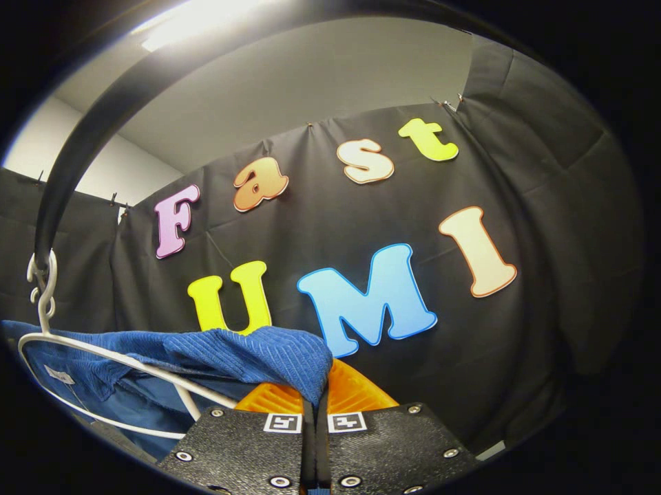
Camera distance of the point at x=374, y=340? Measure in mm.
531 mm.
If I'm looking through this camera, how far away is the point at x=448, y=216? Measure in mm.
603 mm.
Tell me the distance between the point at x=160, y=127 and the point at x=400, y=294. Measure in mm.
2541 mm.
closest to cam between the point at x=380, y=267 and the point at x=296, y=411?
The point at x=296, y=411.
